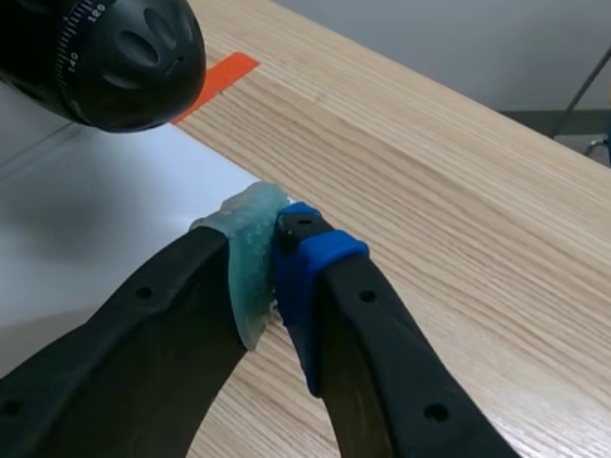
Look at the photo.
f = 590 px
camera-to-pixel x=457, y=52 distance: 122.8 cm.
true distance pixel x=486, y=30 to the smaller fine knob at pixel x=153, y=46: 115.3 cm.
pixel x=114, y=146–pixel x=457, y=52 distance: 112.0 cm.
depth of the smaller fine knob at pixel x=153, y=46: 16.5 cm.
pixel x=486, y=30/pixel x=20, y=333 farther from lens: Pixel x=486, y=30.
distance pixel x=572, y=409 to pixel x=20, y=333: 22.7 cm.
